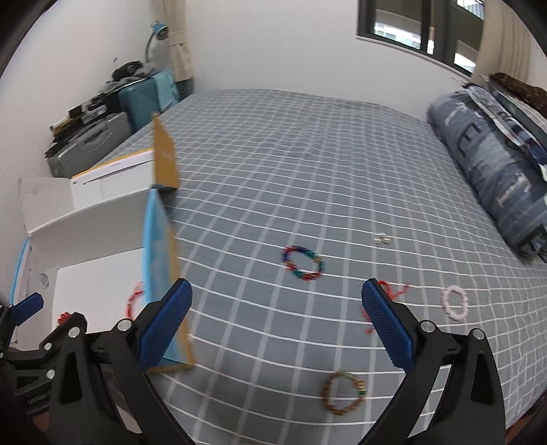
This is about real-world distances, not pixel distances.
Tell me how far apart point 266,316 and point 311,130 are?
2.286 feet

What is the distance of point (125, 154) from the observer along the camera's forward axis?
0.622 meters

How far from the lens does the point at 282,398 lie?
18.4cm

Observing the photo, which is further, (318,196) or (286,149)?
(286,149)

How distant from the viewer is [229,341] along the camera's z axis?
0.237 meters

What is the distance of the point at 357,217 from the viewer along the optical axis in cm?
41.3

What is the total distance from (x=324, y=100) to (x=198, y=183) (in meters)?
0.817

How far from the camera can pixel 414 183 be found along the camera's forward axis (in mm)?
537

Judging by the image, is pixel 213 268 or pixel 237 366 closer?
pixel 237 366

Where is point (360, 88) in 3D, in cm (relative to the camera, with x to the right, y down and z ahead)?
(42.2, -70.4, 87.8)

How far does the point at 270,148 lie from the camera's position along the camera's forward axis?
629 mm

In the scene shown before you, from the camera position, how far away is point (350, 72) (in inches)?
32.74

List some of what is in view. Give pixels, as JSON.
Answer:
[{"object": "brown bead bracelet", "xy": [343, 393]}, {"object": "red cord bracelet", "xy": [392, 297]}, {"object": "rolled dark blue duvet", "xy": [495, 181]}, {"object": "multicolour bead bracelet", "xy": [302, 264]}, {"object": "pink bead bracelet", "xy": [454, 302]}]

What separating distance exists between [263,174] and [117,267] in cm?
39.6

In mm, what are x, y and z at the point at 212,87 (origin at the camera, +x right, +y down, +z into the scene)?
(-413, -837, 1056)

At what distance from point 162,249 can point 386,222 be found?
41.3 cm

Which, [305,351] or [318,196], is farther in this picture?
[318,196]

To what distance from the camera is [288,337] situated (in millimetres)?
245
